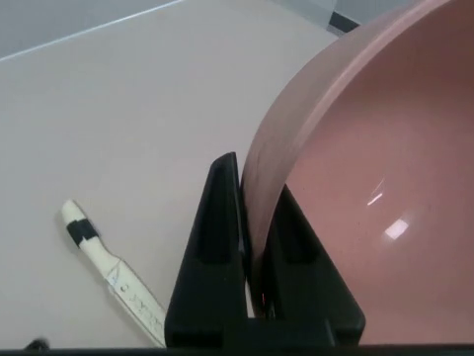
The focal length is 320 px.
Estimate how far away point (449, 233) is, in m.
0.147
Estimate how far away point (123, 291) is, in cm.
30.0
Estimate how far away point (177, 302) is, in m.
0.068
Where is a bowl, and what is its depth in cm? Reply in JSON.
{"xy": [418, 168], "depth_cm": 14.7}
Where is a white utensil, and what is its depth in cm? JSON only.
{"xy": [106, 265], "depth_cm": 31.0}
